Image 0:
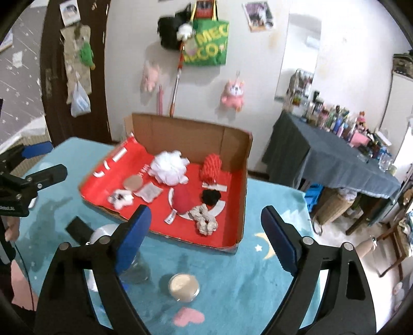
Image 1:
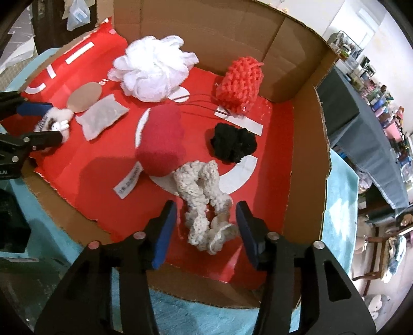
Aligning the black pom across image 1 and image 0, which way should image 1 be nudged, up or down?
down
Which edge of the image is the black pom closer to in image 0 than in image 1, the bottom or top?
bottom
